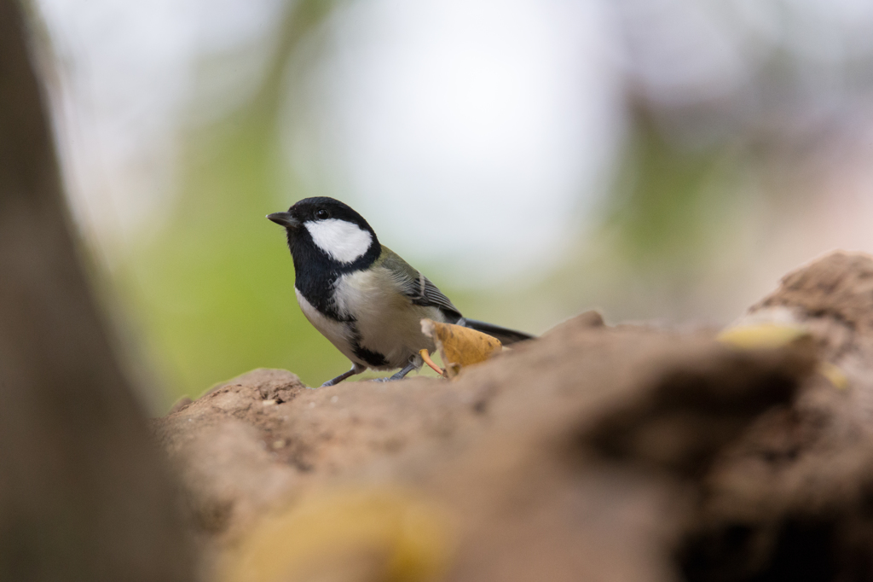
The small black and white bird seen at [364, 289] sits 0.401 metres from the camera.
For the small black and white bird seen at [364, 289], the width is 0.062 metres.
